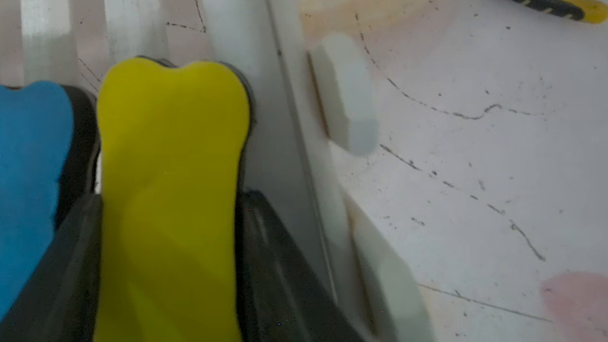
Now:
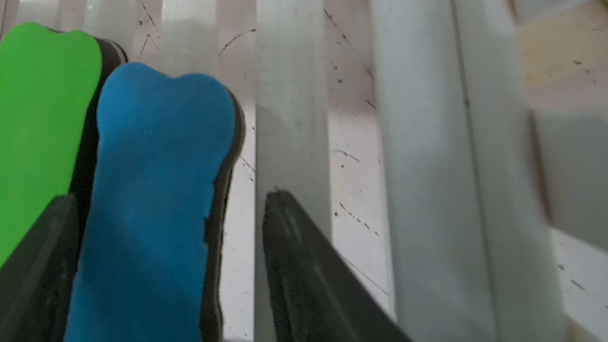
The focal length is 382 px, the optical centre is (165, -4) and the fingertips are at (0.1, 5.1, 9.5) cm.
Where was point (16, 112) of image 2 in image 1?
out of view
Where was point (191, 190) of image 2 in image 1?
[39, 191]
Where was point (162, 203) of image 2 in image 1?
[17, 210]
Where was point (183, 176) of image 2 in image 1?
[32, 180]
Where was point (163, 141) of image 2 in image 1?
[14, 151]
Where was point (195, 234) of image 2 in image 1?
[46, 232]
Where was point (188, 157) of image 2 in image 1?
[35, 160]
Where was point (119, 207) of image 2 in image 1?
out of view
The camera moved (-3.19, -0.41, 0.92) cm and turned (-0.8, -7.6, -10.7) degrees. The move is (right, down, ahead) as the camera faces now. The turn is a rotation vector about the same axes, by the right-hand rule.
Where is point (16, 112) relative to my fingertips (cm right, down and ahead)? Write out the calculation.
Same point in image 1: out of view, so can't triangulate
Estimated depth ≈ 11.4 cm
Right of the camera ≈ -4.5 cm
Down from the camera ≈ 3.2 cm
Offset = (right, down, depth) − fingertips = (-4.5, 3.2, 11.4) − (0.1, 5.1, 9.5) = (-4.6, -1.9, 1.9) cm
Is that point where the fingertips would close? no
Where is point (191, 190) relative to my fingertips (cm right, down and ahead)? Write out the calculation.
Same point in image 1: (39, 191)
Lens distortion: small
Corrected for the turn = (39, 191) rotated by (0.8, 7.6, 10.7) degrees = (62, 156)
Parallax in x = 62 − 191 = -129 px
Pixels from centre = 62 − 165 = -103 px
Depth = (focal length × move right − pixels from centre × move ahead) / parallax = (382 × (-3.19) − (-103) × 0.92) / (-129) = (-1218.58 − (-94.76)) / (-129) = -1123.82 / (-129) = 8.7 cm
Right of the camera ≈ 0.6 cm
Down from the camera ≈ 4.2 cm
Offset = (right, down, depth) − fingertips = (0.6, 4.2, 8.7) − (0.1, 5.1, 9.5) = (0.5, -0.9, -0.8) cm
Is that point where the fingertips would close? maybe
